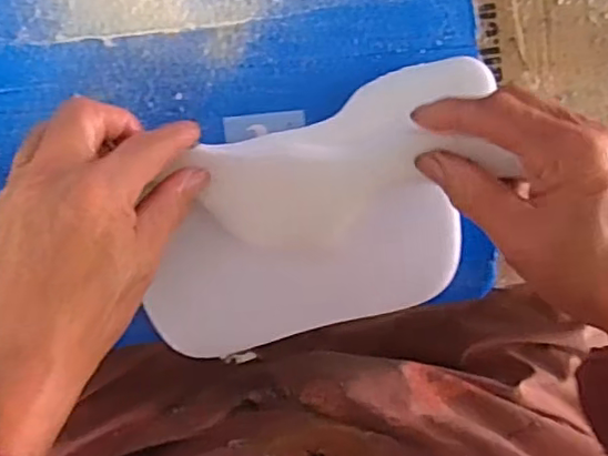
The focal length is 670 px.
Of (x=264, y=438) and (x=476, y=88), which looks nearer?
(x=476, y=88)

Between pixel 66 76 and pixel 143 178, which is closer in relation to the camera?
pixel 143 178

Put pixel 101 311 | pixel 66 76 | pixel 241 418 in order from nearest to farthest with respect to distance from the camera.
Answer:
pixel 101 311, pixel 66 76, pixel 241 418

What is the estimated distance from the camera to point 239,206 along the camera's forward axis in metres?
0.362

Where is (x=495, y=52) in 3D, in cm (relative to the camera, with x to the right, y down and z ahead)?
(11.5, -10.5, 39.7)

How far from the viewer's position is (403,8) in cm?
38.5

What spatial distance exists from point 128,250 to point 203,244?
7.2 centimetres

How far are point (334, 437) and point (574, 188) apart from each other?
20.4 centimetres

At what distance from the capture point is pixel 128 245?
30.1 centimetres

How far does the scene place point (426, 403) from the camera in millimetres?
441

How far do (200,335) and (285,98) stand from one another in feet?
0.472

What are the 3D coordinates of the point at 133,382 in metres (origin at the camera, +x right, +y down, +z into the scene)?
(-0.128, 0.116, 0.508)

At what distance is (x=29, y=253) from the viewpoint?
28.8 centimetres

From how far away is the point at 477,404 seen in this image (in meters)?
0.457

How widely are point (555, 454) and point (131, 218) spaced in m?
0.335

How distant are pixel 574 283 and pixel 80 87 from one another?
276mm

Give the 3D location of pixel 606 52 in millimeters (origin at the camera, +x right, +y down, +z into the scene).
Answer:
(185, -107, 403)

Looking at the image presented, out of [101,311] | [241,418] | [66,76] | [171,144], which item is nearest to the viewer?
[101,311]

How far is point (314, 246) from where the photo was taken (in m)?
0.370

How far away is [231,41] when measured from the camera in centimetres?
37.7

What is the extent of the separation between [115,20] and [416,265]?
8.51 inches

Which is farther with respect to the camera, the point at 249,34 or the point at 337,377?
the point at 337,377

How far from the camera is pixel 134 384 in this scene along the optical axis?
50.7cm
